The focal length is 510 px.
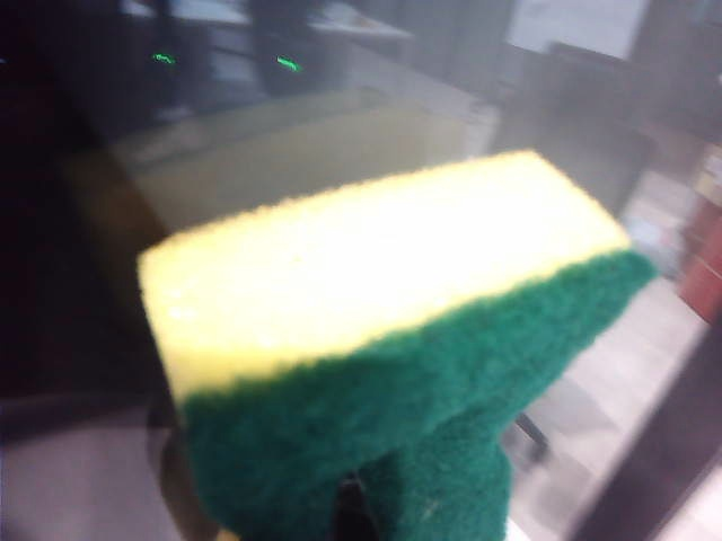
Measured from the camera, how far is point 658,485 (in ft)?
1.978

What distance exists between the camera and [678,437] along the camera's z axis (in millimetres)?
570

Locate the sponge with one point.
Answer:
[396,337]
